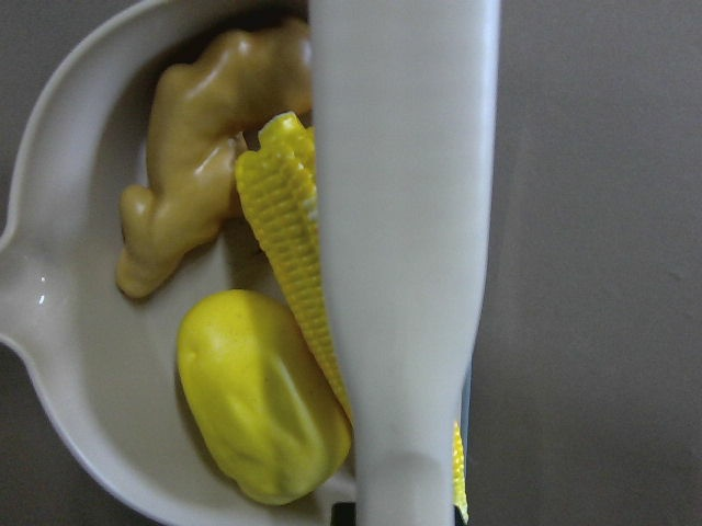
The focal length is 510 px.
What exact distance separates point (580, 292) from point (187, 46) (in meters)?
0.207

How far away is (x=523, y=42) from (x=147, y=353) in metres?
0.226

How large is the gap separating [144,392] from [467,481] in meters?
0.169

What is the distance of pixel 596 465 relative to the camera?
0.260 meters

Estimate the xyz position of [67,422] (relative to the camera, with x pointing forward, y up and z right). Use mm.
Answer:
(196, -62, -110)

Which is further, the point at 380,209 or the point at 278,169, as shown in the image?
the point at 278,169

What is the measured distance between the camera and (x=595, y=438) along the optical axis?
0.258 metres

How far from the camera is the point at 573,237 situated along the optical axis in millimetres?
241

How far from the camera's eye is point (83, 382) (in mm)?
212

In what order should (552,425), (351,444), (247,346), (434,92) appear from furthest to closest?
(552,425) → (351,444) → (247,346) → (434,92)

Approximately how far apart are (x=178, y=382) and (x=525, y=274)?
17.8 centimetres

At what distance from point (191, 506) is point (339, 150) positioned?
181mm

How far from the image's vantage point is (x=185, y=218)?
21.2cm

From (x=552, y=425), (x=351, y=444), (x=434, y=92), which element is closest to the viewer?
(x=434, y=92)

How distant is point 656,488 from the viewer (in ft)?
0.858

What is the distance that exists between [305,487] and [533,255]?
0.486ft

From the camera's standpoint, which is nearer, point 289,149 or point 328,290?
point 328,290

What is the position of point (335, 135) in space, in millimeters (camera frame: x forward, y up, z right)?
(109, 27, -4)

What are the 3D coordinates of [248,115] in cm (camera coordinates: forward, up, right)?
(20.4, 5.9, -4.2)

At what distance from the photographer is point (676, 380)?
25.1 centimetres

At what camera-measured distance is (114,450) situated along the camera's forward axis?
0.691 ft

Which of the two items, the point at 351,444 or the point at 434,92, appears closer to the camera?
the point at 434,92

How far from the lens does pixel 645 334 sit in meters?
0.247
